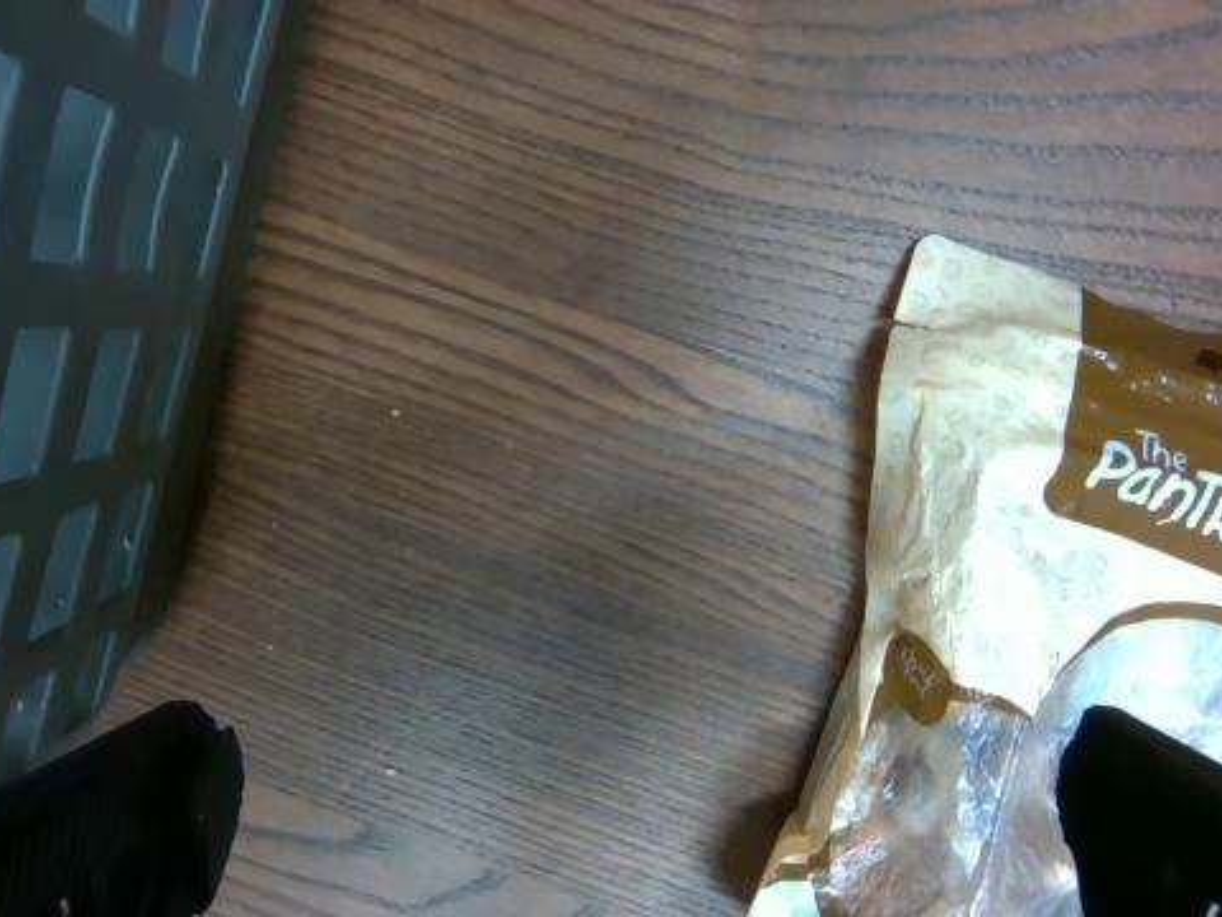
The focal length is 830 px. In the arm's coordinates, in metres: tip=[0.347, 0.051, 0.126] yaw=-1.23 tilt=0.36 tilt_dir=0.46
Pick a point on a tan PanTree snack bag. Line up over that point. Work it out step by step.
Tan PanTree snack bag: at (1154, 510)
Going straight down, the gripper lands at: (637, 534)
Offset right in the picture ≈ 0.123 m
Offset up in the picture ≈ 0.014 m
Picture right, in the arm's axes = (cos(yaw), sin(yaw)) = (cos(-1.23), sin(-1.23)) = (0.334, -0.942)
Picture up, in the arm's axes = (-sin(yaw), cos(yaw)) = (0.942, 0.334)
Move = offset right × picture right + offset up × picture up = 0.123 × (0.334, -0.942) + 0.014 × (0.942, 0.334) = (0.054, -0.111) m
Goal = tip + move = (0.347, 0.051) + (0.054, -0.111) = (0.401, -0.060) m
Length of the move = √(0.054² + (-0.111)²) = 0.123 m
Lined up already (within 0.02 m)? 0.123 ≥ 0.02, so no
